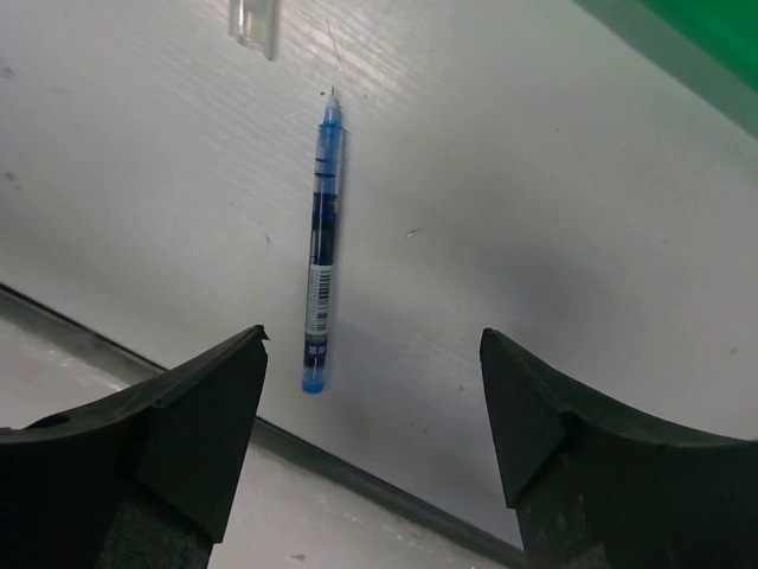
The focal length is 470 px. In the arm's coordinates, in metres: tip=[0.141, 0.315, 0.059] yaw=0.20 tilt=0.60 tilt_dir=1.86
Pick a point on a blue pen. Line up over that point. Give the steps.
Blue pen: at (329, 142)
Where the gripper would land: (383, 296)
Offset right in the image: about -0.018 m
Offset up in the image: about 0.062 m
Image right, in the arm's axes = (cos(yaw), sin(yaw)) = (cos(0.20), sin(0.20)) = (0.980, 0.199)
Image up, in the arm's axes = (-sin(yaw), cos(yaw)) = (-0.199, 0.980)
Move = offset right * image right + offset up * image up = -0.018 * (0.980, 0.199) + 0.062 * (-0.199, 0.980) = (-0.030, 0.057) m
Goal = tip + move = (0.141, 0.315) + (-0.030, 0.057) = (0.111, 0.372) m
Length of the move = sqrt((-0.030)^2 + 0.057^2) = 0.064 m
Lined up already (within 0.02 m)? 0.064 >= 0.02, so no
